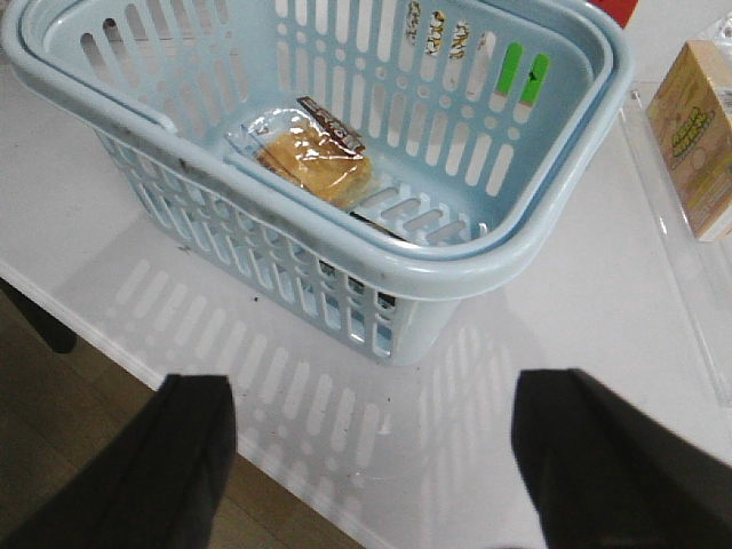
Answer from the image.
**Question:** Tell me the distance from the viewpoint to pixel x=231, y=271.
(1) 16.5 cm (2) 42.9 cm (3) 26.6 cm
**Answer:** (2)

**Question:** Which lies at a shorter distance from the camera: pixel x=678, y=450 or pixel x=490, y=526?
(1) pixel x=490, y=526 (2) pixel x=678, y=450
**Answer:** (2)

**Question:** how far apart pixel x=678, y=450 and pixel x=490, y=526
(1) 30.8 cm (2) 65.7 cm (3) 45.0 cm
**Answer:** (1)

